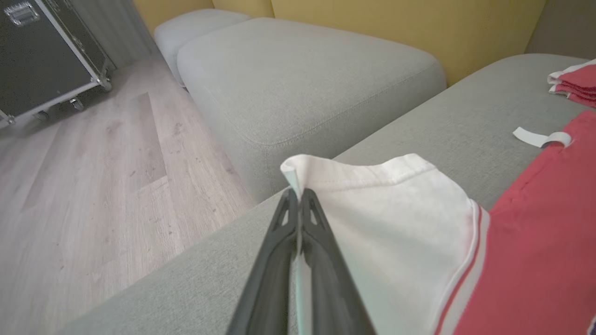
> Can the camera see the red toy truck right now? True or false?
False
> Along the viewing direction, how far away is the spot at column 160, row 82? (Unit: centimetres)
185.8
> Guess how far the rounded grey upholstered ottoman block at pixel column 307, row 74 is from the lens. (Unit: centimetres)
55.3
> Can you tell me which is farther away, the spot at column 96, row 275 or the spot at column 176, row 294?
spot at column 96, row 275
